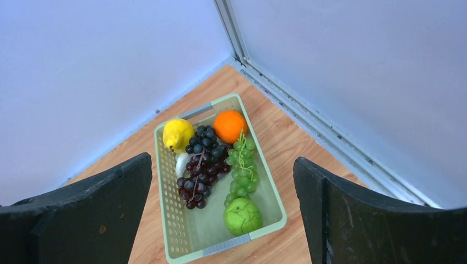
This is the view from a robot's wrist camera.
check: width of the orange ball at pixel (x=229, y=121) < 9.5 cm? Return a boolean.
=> True
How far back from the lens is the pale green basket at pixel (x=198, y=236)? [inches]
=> 18.3 in.
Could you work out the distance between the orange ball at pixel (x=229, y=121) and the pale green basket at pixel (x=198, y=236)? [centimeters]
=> 24.0 cm.
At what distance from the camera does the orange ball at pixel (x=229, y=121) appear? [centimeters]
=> 49.7 cm.
